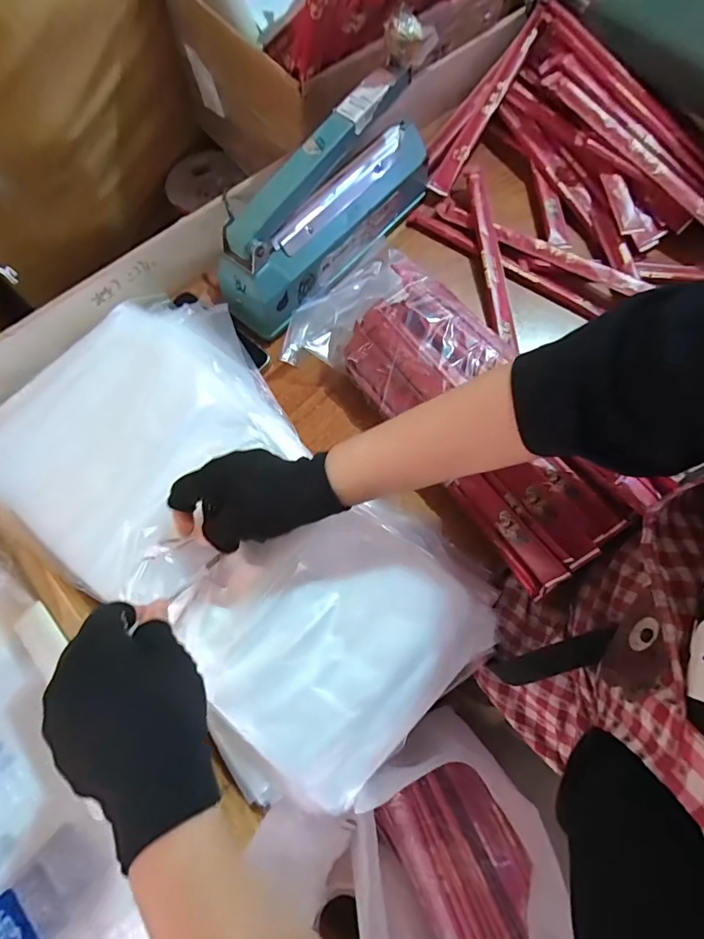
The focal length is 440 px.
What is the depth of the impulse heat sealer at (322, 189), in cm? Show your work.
Edge pixels: (228, 308), (414, 124)
True span: about 29.4 cm
Apparent span = sqrt((414 - 228)^2 + (308 - 124)^2) = 262 px
Distance = focal length * true span / apparent span = 440 * 29.4 / 262 = 49.4 cm
